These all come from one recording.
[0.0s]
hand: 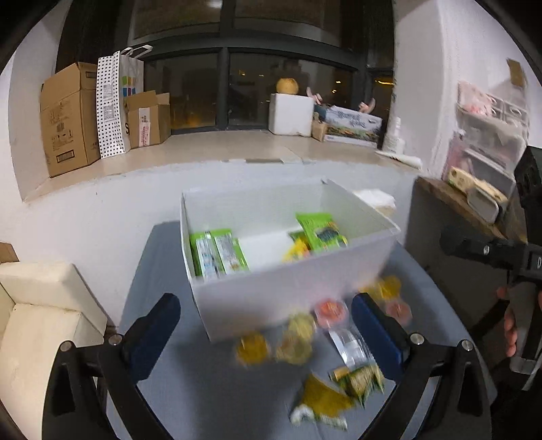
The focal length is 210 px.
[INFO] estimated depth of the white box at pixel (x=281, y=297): 0.226 meters
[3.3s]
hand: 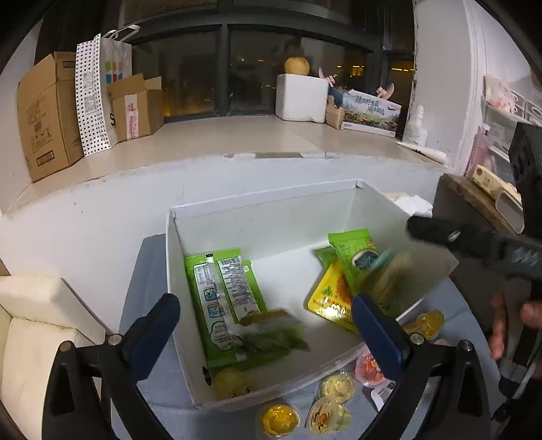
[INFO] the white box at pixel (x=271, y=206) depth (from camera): 0.270 meters
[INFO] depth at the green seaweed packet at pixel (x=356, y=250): 0.263 meters
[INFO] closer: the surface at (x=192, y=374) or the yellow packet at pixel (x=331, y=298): the surface at (x=192, y=374)
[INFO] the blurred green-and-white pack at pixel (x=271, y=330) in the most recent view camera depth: 0.206 meters
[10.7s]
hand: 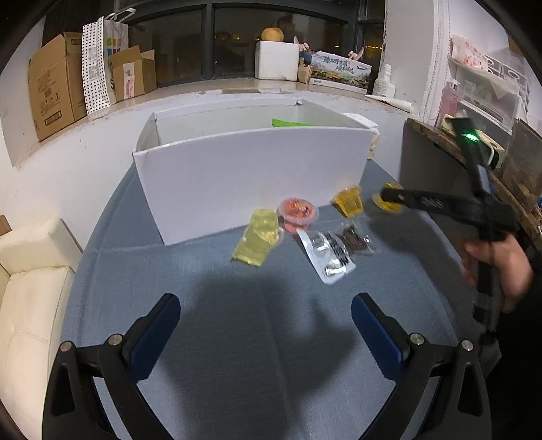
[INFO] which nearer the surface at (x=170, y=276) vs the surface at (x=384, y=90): the surface at (x=170, y=276)
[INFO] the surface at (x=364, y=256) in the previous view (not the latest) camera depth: 0.257 meters
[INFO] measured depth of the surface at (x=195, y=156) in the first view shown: 0.474 meters
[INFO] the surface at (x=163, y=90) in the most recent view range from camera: 0.559 meters
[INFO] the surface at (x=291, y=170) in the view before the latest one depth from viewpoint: 0.380 meters
